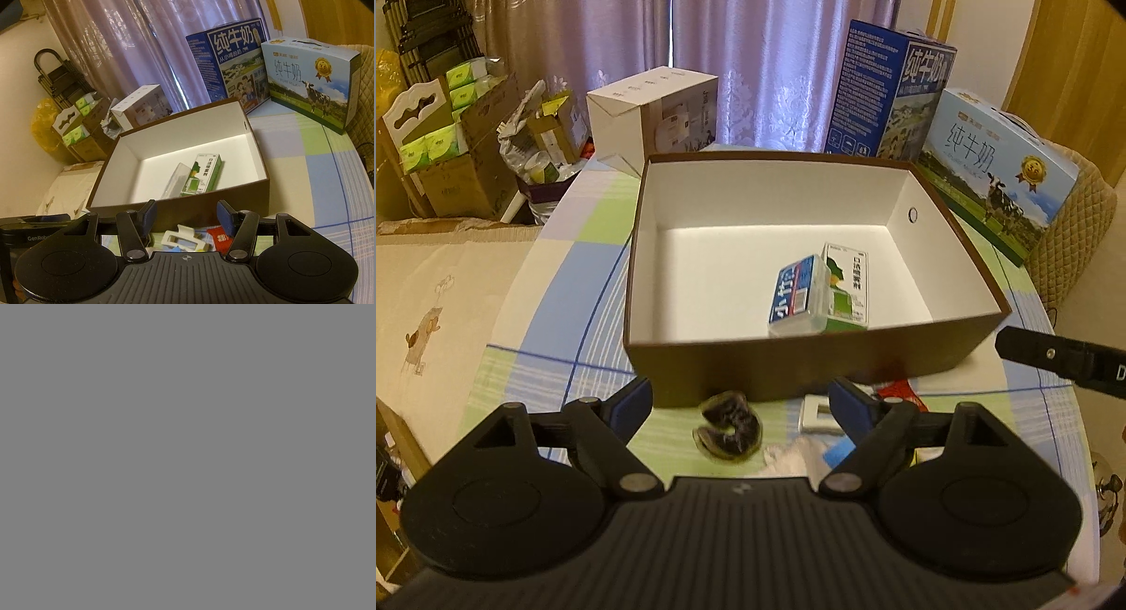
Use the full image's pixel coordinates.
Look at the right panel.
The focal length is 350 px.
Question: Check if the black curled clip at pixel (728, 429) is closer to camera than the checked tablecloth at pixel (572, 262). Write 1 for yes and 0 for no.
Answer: 1

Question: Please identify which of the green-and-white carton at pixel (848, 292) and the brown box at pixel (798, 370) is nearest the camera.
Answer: The brown box

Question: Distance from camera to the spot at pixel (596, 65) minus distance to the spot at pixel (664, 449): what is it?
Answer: About 34.6 inches

